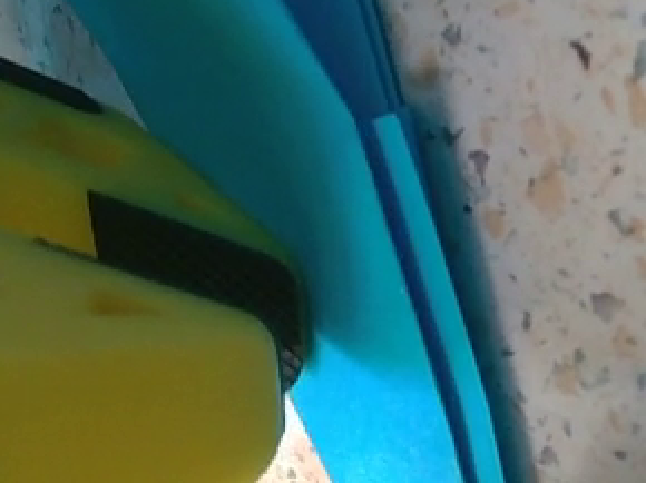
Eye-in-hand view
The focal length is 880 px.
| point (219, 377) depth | 3.0 inches. |
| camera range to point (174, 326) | 2.9 inches. |
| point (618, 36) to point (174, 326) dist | 1.6 inches. |
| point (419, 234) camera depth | 3.2 inches. |
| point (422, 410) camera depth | 3.3 inches. |
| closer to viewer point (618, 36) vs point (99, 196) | Point (618, 36). |
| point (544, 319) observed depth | 2.8 inches. |
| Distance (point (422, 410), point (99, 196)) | 1.5 inches. |
